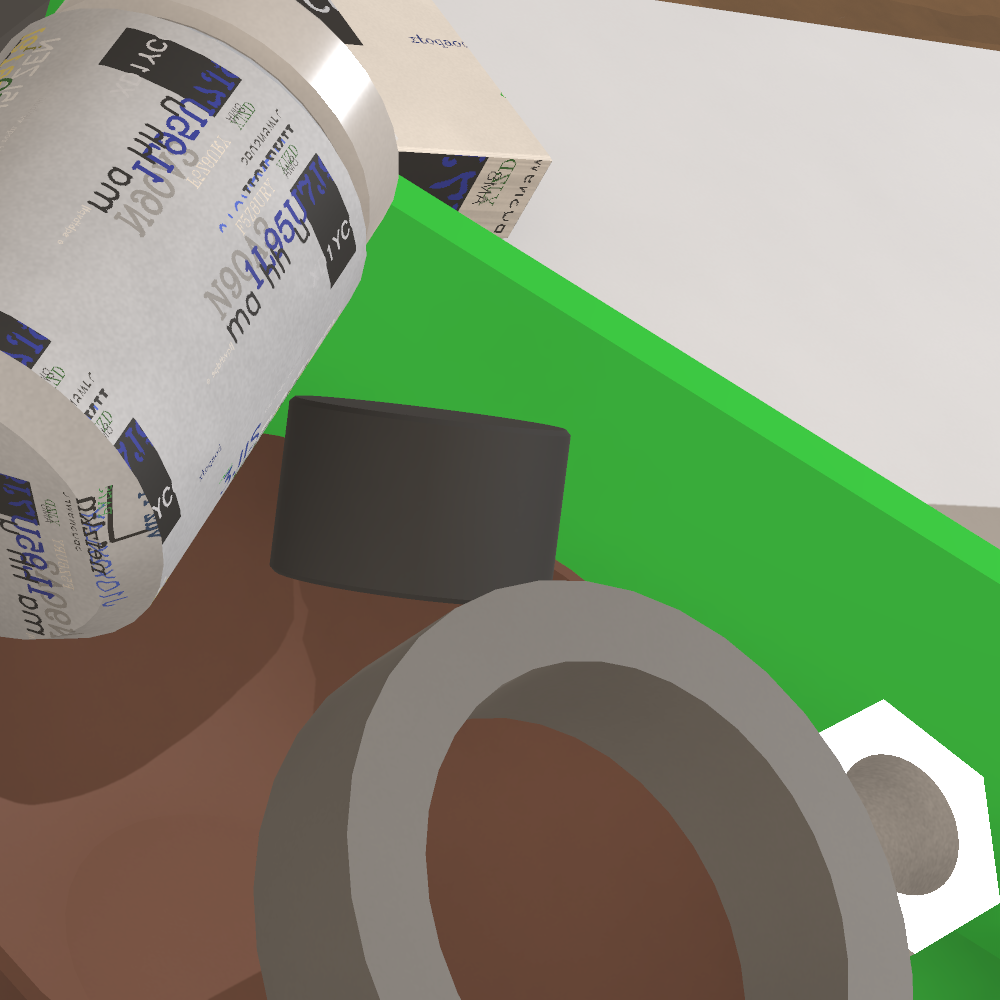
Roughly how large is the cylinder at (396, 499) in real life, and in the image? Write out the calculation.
True size ~ 4.8 cm
Edge pixels: (279, 485), (559, 520)
Apparent size = sqrt((559 - 279)**2 + (520 - 485)**2) = 282 px
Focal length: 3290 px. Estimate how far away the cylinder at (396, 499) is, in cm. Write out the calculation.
Distance from the camera = focal length * true size / apparent size = 3290 * 4.8 / 282 = 56.0 cm
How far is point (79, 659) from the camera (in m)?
0.566
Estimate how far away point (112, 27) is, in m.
0.497
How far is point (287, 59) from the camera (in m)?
0.504
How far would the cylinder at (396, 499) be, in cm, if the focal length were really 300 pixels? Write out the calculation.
Distance from the camera = focal length * true size / apparent size = 300 * 4.8 / 282 = 5.1 cm
